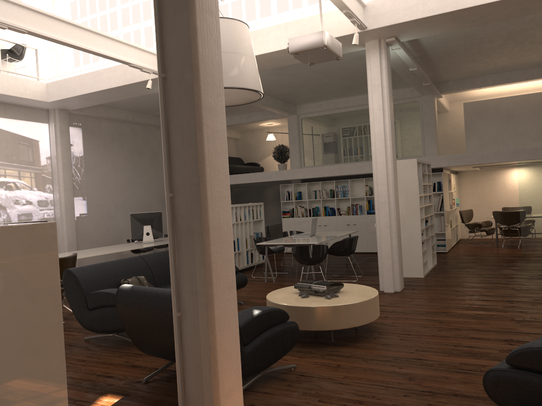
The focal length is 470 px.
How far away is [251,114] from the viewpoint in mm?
17933

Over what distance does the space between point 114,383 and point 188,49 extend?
384 cm

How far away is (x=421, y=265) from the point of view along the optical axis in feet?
34.9

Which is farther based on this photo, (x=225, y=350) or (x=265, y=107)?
(x=265, y=107)

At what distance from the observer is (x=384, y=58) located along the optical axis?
30.3 feet

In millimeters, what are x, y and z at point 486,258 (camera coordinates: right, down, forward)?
(5891, 1529, 12851)

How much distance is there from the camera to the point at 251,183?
1730 cm

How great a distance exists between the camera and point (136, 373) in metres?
5.61

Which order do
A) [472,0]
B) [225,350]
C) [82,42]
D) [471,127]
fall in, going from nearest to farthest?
[225,350], [472,0], [82,42], [471,127]

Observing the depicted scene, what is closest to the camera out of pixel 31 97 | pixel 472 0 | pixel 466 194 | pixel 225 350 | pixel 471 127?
pixel 225 350

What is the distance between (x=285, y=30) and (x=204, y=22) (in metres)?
6.07

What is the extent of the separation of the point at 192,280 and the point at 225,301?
0.33 metres

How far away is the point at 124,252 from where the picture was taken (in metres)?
16.1

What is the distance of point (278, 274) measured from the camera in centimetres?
1232

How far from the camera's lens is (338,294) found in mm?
6665

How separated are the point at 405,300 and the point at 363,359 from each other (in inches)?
126

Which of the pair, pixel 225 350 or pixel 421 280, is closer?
pixel 225 350

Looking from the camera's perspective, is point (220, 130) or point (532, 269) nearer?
point (220, 130)

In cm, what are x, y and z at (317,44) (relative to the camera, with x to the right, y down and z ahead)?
(63, -215, 636)

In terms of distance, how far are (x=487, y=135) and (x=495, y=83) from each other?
158 cm

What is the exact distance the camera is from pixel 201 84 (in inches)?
143

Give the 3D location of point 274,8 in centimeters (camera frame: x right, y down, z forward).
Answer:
(9, -447, 1076)

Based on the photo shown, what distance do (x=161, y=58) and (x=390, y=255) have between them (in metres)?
6.76
